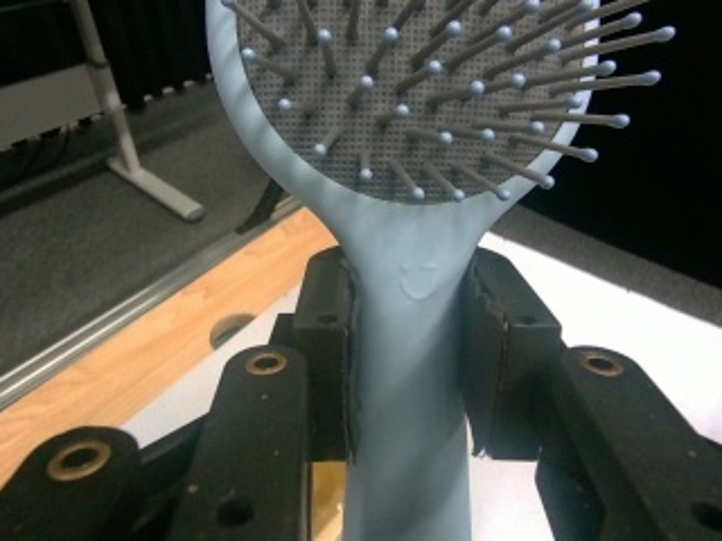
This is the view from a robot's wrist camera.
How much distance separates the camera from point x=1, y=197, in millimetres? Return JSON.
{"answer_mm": 1655}
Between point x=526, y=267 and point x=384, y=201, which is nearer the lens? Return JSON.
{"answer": "point x=384, y=201"}
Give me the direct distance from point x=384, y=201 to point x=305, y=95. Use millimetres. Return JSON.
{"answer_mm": 22}
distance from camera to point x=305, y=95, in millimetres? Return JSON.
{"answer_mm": 80}
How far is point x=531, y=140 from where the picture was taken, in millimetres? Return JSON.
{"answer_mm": 82}
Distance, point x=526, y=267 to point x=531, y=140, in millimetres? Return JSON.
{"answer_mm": 426}
